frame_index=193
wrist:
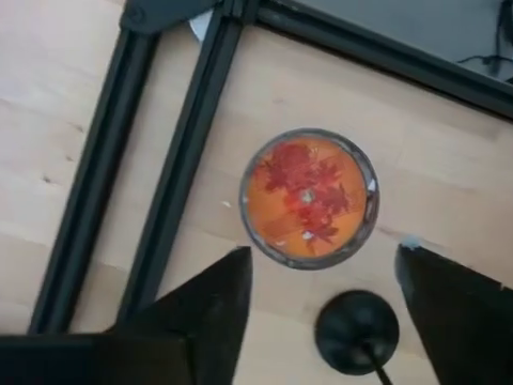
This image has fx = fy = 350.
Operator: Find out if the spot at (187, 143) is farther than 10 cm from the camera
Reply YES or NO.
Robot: YES
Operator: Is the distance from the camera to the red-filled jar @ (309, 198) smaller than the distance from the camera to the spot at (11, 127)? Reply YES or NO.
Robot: YES
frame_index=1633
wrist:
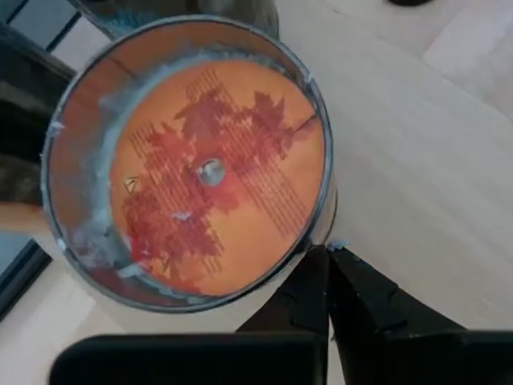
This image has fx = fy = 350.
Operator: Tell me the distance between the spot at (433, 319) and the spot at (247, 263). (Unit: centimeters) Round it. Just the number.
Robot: 5
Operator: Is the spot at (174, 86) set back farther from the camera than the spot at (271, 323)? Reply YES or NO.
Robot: YES
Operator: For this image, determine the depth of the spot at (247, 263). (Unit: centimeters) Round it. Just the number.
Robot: 9
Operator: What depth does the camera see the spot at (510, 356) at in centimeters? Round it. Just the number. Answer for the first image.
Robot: 5
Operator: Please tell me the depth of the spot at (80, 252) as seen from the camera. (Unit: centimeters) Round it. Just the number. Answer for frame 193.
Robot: 25
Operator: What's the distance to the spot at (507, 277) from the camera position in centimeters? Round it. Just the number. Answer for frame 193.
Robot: 27
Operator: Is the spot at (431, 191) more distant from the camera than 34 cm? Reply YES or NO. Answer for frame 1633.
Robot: NO
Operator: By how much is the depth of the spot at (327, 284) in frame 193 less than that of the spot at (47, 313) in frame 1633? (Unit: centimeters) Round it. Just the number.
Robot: 8
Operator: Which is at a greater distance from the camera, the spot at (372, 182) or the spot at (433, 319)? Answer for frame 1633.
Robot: spot at (372, 182)
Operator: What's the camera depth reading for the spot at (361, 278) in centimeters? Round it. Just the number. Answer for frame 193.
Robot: 27
